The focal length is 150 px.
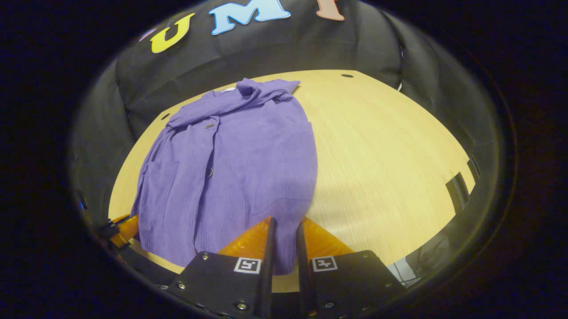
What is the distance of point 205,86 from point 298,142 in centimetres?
65.9

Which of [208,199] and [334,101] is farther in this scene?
[334,101]

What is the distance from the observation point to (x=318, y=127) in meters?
0.24

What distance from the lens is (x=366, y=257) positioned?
5.8 cm

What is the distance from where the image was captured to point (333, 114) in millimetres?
265

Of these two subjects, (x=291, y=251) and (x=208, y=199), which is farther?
(x=208, y=199)

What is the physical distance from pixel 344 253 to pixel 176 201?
21.0 cm

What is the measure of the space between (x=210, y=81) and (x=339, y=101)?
60.5cm

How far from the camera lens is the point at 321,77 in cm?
44.8

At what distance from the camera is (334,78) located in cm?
42.9

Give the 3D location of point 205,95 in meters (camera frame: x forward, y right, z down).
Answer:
(0.427, -0.305, -0.295)

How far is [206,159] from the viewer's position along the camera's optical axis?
20.1cm

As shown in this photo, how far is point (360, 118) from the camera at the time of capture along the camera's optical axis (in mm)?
246

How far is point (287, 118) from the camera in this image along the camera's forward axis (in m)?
0.26

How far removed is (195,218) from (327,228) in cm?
15.7

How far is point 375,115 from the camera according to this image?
250 millimetres

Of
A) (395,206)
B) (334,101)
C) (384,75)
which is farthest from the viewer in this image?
(384,75)

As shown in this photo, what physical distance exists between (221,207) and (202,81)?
0.70 m

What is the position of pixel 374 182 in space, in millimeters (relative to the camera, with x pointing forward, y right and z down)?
(158, 117, 29)

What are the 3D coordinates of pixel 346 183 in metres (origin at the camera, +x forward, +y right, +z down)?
(0.165, 0.078, 0.029)

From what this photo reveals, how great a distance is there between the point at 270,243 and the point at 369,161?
177 mm

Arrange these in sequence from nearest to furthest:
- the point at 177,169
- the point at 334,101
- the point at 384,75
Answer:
the point at 177,169 → the point at 334,101 → the point at 384,75

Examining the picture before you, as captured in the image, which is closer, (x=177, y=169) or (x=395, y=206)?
(x=395, y=206)
